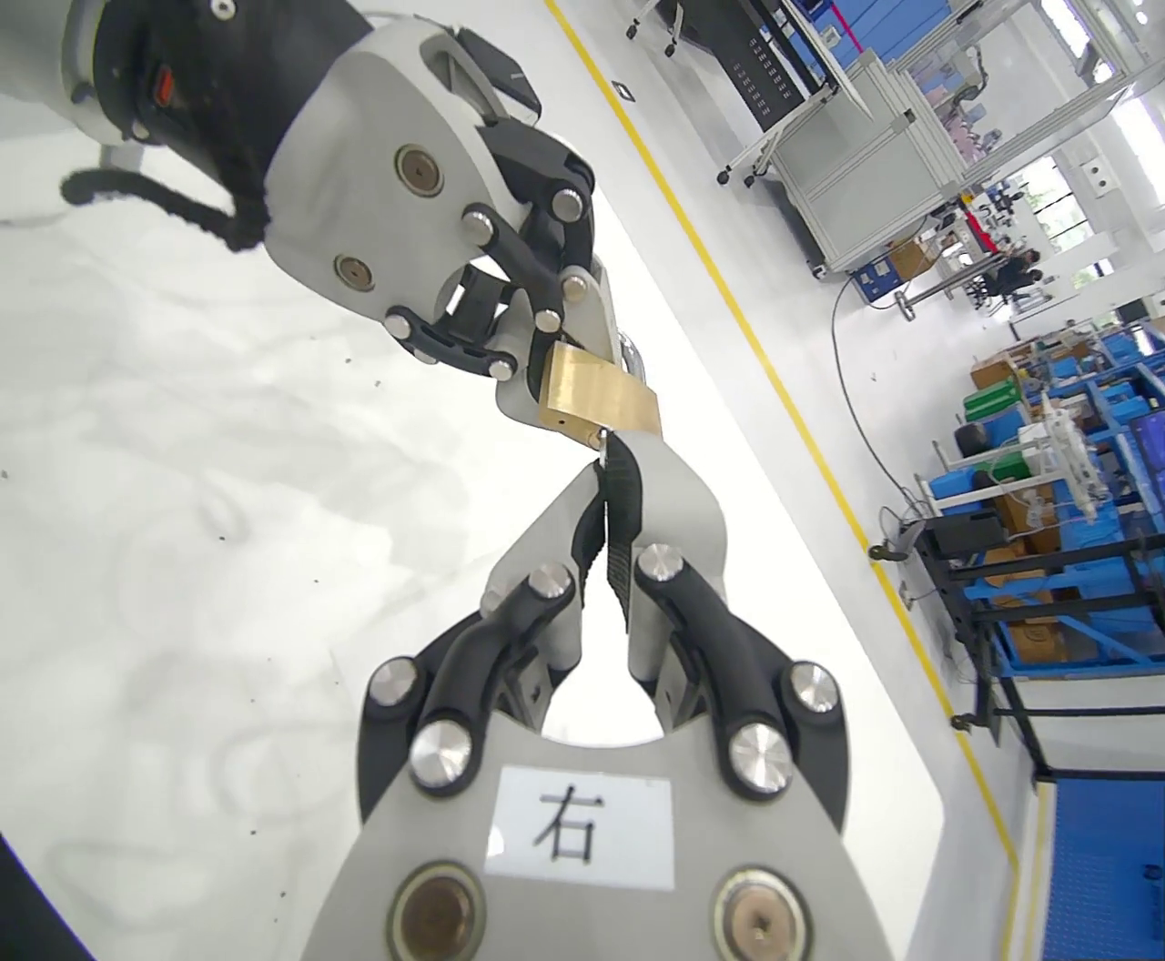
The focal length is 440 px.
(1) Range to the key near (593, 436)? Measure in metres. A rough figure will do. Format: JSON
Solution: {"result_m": 0.15}
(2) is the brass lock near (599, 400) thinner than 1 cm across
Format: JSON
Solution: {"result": false}
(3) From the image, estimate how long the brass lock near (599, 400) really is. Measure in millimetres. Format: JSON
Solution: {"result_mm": 44}
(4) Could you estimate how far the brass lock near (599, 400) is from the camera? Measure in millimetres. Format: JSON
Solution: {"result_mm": 144}
